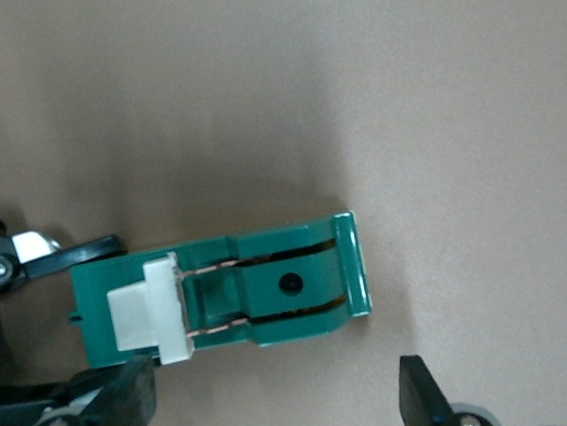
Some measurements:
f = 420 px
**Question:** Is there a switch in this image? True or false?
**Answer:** true

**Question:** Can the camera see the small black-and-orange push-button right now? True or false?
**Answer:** false

